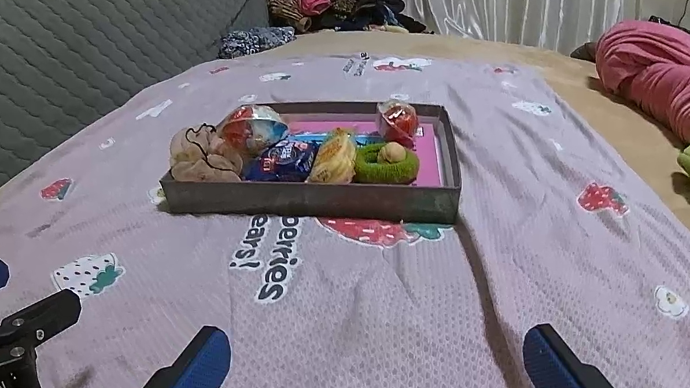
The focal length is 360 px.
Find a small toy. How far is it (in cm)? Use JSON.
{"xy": [397, 119], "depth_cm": 40.1}
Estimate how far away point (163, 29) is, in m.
0.847
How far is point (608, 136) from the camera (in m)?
0.512
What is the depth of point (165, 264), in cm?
25.9
